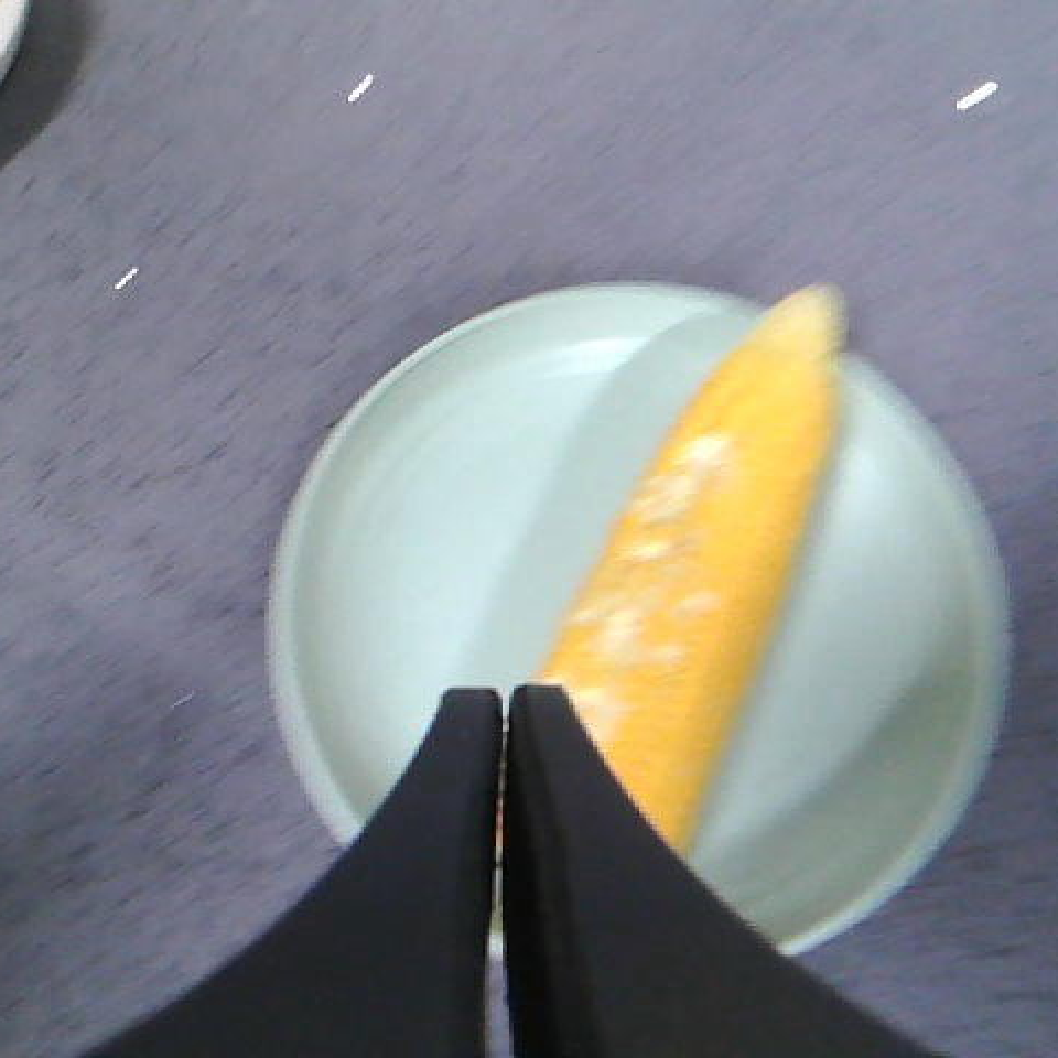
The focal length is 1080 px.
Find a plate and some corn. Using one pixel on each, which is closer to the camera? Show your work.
Plate: at (457, 501), depth ≈ 32.7 cm
Corn: at (664, 638), depth ≈ 26.0 cm
Comparison: 26.0 < 32.7
Closer to the camera: corn
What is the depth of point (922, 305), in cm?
37.6
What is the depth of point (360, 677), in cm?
29.7
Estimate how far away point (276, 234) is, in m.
0.378
